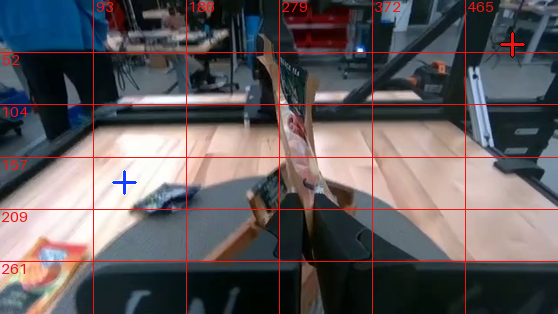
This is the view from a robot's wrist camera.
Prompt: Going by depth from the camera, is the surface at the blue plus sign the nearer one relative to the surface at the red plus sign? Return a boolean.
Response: True

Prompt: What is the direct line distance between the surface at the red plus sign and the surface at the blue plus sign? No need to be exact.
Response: 509 cm

